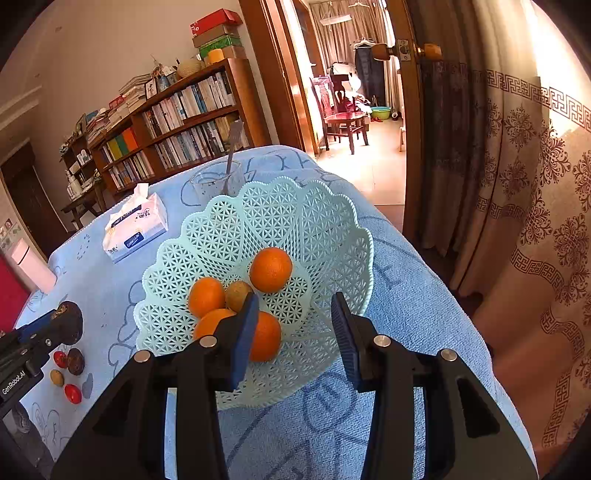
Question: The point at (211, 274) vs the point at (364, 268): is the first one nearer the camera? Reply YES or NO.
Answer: NO

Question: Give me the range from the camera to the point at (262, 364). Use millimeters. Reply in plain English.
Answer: Its depth is about 150 mm.

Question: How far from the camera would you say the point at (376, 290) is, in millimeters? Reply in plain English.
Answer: About 165 mm.

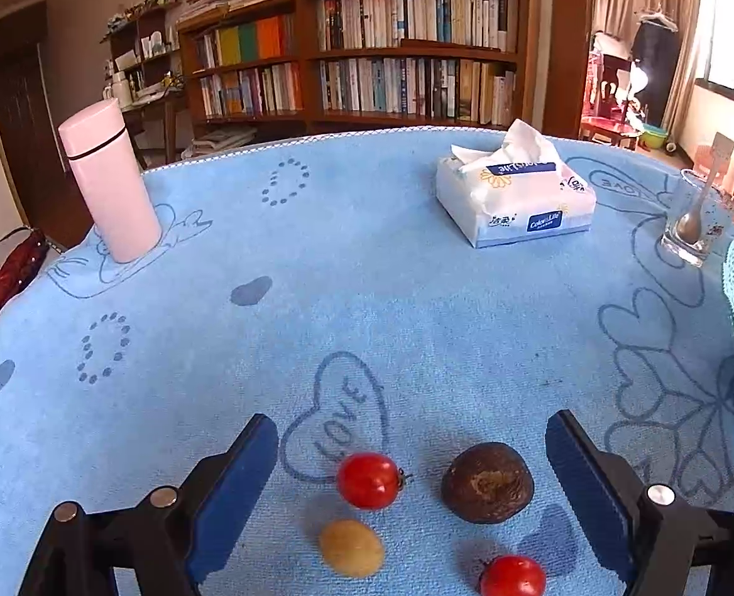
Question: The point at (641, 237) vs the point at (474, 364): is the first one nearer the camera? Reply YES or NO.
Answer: NO

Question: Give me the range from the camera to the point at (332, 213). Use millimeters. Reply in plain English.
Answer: Its depth is about 353 mm.

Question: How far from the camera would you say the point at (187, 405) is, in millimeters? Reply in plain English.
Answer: About 210 mm.

